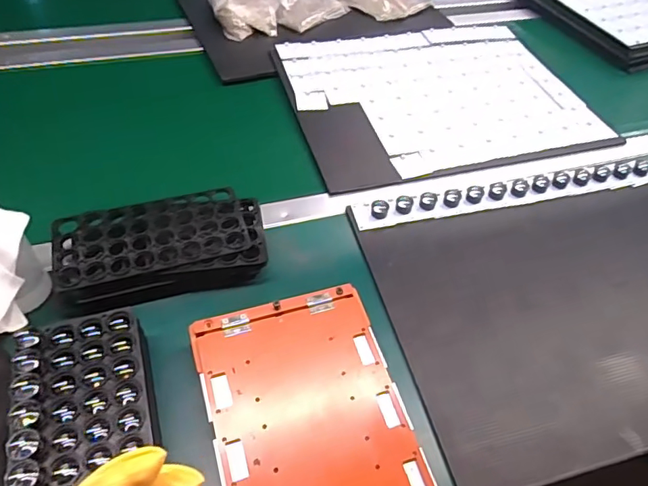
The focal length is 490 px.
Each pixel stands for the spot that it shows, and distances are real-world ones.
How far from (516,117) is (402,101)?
18.2cm

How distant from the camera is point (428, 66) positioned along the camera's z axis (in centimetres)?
85.1

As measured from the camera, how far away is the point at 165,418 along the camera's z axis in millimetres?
450

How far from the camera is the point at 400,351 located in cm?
50.1

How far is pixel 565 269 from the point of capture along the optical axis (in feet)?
1.981

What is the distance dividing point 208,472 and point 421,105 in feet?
1.989

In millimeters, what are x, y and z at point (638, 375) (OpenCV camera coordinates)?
(315, 132, 481)

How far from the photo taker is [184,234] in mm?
532

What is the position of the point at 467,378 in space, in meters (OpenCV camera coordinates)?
(0.151, 0.142, 0.509)

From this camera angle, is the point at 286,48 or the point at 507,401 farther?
the point at 286,48

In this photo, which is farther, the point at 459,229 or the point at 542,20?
the point at 542,20

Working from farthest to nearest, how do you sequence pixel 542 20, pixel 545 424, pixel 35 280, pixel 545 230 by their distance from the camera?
pixel 542 20 → pixel 545 230 → pixel 35 280 → pixel 545 424

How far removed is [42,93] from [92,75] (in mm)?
90

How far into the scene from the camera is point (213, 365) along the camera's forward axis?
1.456 ft

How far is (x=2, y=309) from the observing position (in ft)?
1.452

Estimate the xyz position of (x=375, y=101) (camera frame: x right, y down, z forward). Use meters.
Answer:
(0.082, -0.223, 0.774)

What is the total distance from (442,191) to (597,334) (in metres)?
0.245

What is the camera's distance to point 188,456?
0.428 m

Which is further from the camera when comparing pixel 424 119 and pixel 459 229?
pixel 424 119

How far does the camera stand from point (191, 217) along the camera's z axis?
0.549 meters

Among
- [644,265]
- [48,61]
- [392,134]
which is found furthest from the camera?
[48,61]

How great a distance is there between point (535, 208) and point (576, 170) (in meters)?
0.097

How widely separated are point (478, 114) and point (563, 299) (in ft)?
1.075
